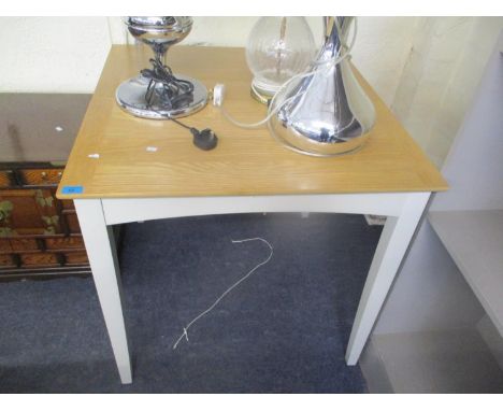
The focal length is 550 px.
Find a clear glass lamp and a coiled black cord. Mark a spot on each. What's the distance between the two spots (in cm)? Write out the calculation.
Clear glass lamp: pixel (277, 53), depth ≈ 134.1 cm
Coiled black cord: pixel (166, 87), depth ≈ 128.7 cm
Gap across the image ≈ 28.0 cm
Depth gap = 134.1 − 128.7 = 5.4 cm
Total distance = √(gap across the image² + depth gap²) = √(28.0² + 5.4²) = 28.5 cm
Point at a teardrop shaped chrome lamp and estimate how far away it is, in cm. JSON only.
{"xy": [325, 102], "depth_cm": 114.3}
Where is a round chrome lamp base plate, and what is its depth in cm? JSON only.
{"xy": [156, 111], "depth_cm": 124.0}
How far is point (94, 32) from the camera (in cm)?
161.1
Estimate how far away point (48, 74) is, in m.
1.679
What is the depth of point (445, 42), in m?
1.540
